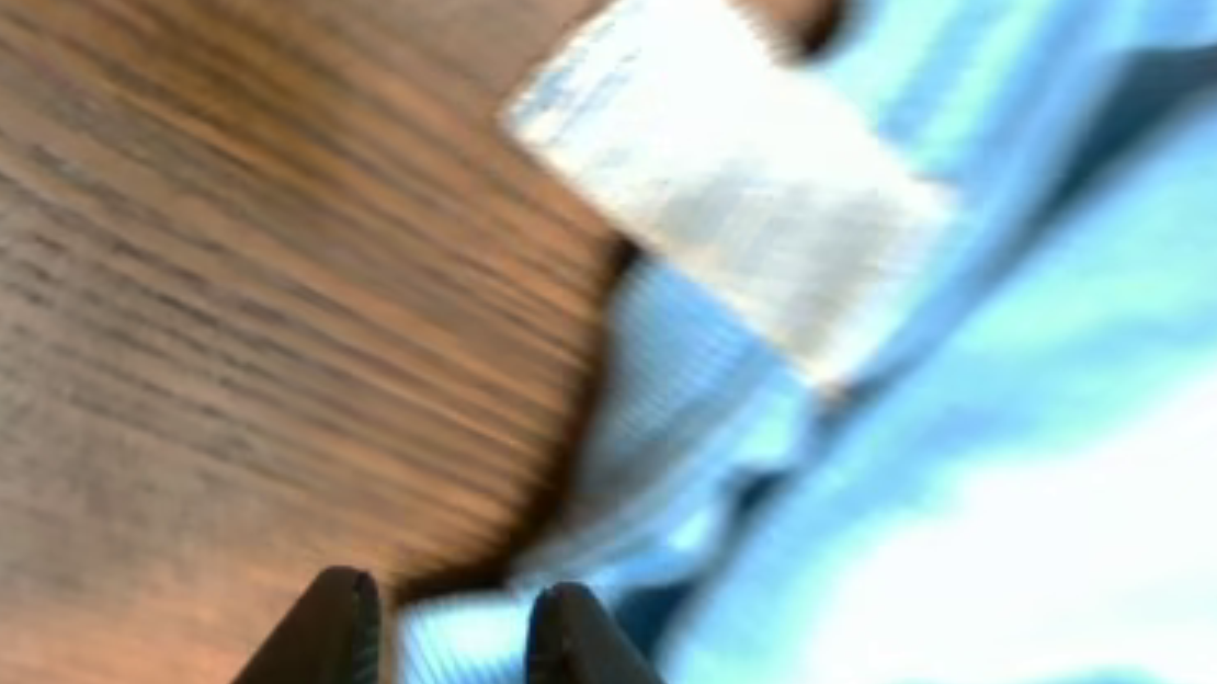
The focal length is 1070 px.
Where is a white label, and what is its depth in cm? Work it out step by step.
Pixel: (728, 149)
Edges: (661, 259), (827, 81)
Apparent span = sqrt((827 - 661)^2 + (259 - 81)^2) = 243 px
Actual span: about 2.8 cm
Depth = focal length * actual span / apparent span = 1070 * 2.8 / 243 = 12.3 cm
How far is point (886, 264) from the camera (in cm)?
13.3
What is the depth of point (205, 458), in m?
0.128
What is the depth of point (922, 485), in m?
0.136
